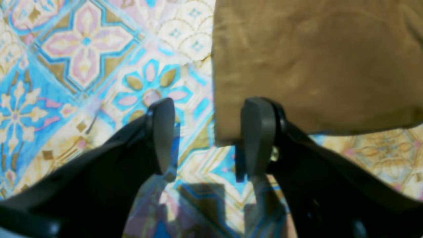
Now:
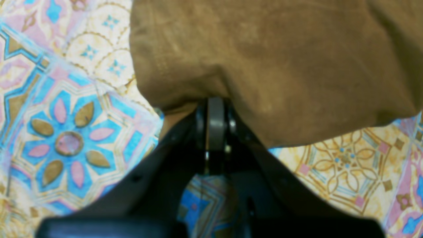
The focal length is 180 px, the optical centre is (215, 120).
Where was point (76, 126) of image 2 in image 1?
[160, 85]
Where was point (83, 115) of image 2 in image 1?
[167, 78]
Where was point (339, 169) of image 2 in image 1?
[383, 156]
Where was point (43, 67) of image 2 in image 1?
[139, 40]
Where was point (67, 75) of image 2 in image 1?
[157, 48]
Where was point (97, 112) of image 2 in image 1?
[177, 78]
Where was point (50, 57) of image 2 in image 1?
[145, 33]
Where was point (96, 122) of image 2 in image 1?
[174, 85]
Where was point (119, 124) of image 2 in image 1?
[192, 90]
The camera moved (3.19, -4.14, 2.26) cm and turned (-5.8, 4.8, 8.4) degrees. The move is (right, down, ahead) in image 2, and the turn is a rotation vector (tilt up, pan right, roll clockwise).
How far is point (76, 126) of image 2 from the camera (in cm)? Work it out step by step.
In image 1: (160, 85)
Lens distortion: small
Without the rotation = (160, 85) rotated by (5.8, -4.8, -8.4) degrees = (135, 74)
Disparity in x = 135 - 76 = 59 px
Pixels from centre = 135 - 215 = -80 px
Depth = (focal length * move right - pixels from centre * move ahead) / disparity = (180 * 3.19 - (-80) * 2.26) / 59 = (574.2 - (-180.8)) / 59 = 755 / 59 = 12.8 cm
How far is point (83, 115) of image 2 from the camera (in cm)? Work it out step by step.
In image 1: (167, 78)
Lens distortion: small
Without the rotation = (167, 78) rotated by (5.8, -4.8, -8.4) degrees = (141, 66)
Disparity in x = 141 - 83 = 58 px
Pixels from centre = 141 - 215 = -74 px
Depth = (focal length * move right - pixels from centre * move ahead) / disparity = (180 * 3.19 - (-74) * 2.26) / 58 = (574.2 - (-167.24)) / 58 = 741.44 / 58 = 12.8 cm
